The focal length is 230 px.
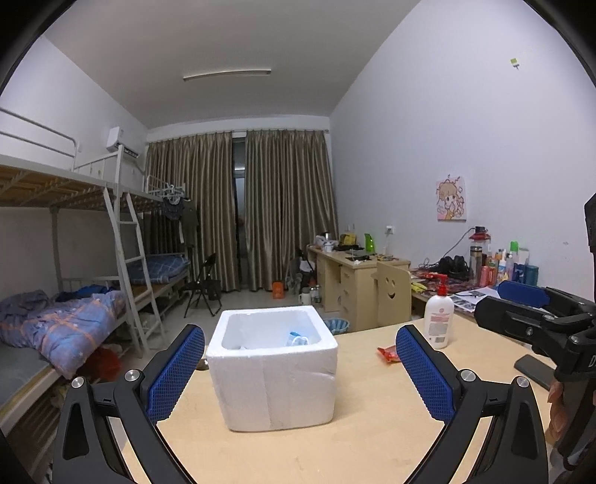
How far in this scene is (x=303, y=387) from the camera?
286 mm

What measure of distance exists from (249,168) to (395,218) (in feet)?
8.209

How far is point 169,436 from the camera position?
24.5cm

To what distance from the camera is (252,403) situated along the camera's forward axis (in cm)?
27.6

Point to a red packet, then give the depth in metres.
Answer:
[388,353], 0.470 metres

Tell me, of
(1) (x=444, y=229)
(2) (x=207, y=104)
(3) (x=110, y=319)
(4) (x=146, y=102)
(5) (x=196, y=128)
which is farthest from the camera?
(5) (x=196, y=128)

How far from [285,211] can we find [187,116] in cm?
247.9

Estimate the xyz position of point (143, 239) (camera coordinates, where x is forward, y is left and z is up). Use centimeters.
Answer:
(329.6, 269.6, 34.6)

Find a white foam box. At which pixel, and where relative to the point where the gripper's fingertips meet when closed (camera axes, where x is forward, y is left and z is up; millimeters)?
[274, 375], offset (144, 33, -119)

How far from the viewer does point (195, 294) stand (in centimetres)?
325.8

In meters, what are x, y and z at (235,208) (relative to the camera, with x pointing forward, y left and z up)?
(3.651, 1.057, 0.845)

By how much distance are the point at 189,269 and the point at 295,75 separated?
3370 millimetres

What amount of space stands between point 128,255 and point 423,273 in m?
3.744

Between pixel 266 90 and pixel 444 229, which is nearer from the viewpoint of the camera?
pixel 444 229

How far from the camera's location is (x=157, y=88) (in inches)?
79.39

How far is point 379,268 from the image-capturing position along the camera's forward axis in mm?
1314

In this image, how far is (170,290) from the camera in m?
2.808

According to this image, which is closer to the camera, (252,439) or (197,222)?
(252,439)

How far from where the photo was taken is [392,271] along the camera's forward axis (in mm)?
1147

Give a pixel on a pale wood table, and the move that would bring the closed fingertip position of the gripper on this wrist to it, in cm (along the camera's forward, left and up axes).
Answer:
[365, 420], offset (17.5, -11.1, -23.6)
